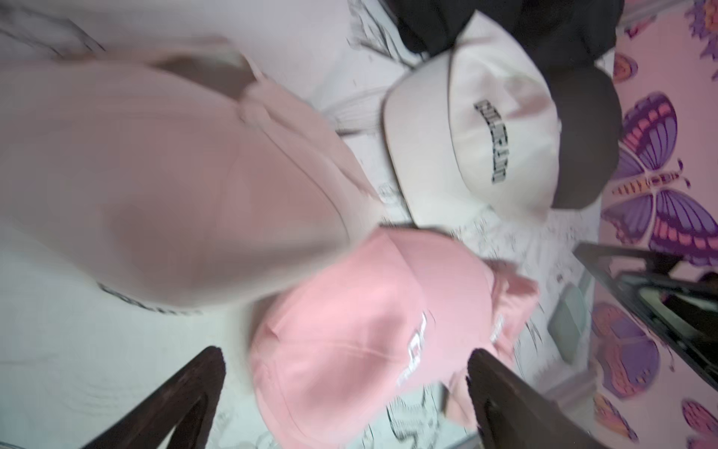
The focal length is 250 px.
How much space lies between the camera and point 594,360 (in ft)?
1.850

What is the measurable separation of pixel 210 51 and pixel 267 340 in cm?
18.8

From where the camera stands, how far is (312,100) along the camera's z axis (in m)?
0.219

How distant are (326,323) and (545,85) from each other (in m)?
0.351

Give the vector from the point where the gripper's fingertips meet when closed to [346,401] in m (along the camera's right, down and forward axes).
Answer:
(-0.001, 0.066, 0.077)

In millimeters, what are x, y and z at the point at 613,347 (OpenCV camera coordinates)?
(584, 261, 550)

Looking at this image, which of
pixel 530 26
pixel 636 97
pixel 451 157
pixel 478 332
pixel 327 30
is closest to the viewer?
pixel 327 30

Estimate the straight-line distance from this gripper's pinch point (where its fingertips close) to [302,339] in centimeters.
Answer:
8.4

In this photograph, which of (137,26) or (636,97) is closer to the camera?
(137,26)

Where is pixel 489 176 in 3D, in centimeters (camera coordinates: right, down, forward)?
(16.0, -4.5, 28.1)

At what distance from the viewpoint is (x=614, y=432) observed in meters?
0.545

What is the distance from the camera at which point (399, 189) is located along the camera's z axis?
272 mm

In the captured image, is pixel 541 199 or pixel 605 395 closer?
pixel 541 199

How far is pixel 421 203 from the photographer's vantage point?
0.936 ft

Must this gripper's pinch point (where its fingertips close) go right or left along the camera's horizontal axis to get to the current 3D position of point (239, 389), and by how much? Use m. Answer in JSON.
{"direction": "left", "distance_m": 0.086}

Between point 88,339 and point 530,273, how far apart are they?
0.524 m

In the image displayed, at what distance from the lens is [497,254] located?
1.187 feet

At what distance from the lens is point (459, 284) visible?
25.2cm

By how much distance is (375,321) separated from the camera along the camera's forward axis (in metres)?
0.191

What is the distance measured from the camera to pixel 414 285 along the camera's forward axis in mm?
214

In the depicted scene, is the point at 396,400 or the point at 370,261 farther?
the point at 396,400

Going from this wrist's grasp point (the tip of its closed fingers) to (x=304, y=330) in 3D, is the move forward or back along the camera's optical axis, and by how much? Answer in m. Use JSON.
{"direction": "forward", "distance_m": 0.074}

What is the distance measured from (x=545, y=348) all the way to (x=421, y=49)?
1.643ft

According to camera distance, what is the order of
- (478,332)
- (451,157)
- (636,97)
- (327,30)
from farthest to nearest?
(636,97) > (451,157) > (478,332) > (327,30)

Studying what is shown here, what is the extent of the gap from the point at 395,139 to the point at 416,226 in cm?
9.4

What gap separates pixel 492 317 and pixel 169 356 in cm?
30.0

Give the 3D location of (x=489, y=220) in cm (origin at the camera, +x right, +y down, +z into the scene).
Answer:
(19.7, 0.1, 34.8)
